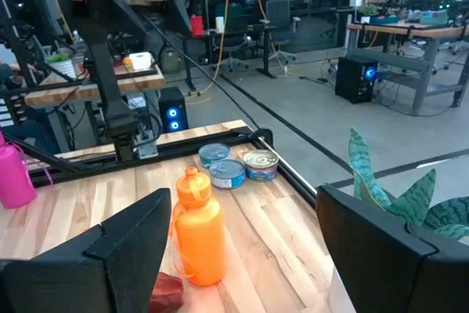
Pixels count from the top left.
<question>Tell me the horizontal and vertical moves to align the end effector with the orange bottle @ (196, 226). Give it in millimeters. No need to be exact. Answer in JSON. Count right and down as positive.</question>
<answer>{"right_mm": -48, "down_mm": 170}</answer>
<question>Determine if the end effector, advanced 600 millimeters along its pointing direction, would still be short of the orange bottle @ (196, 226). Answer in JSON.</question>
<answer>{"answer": false}</answer>
